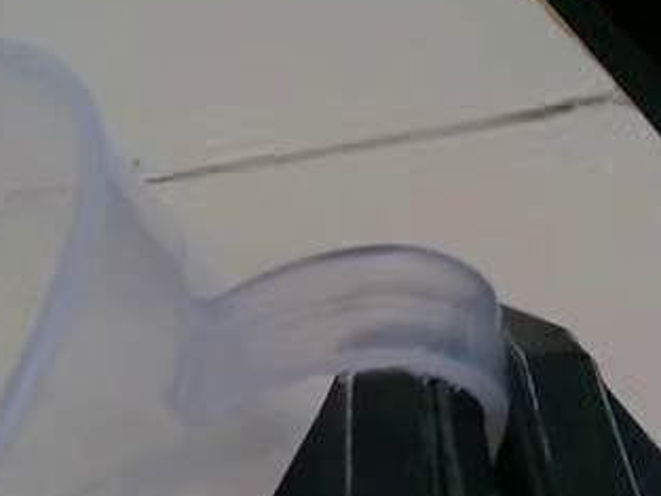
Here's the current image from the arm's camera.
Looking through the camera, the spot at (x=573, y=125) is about 28.4 cm away.
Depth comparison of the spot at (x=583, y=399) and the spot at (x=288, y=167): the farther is the spot at (x=288, y=167).
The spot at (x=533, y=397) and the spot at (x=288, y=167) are 20.1 cm apart.
